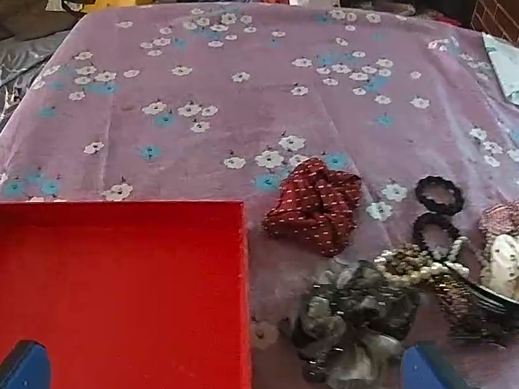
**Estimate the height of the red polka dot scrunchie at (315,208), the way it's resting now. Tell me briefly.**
The red polka dot scrunchie at (315,208) stands 3.5 centimetres high.

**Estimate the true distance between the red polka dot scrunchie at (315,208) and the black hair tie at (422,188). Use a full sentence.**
distance from the red polka dot scrunchie at (315,208) to the black hair tie at (422,188) is roughly 13.4 centimetres

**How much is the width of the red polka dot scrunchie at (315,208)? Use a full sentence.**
The real width of the red polka dot scrunchie at (315,208) is roughly 7.0 centimetres.

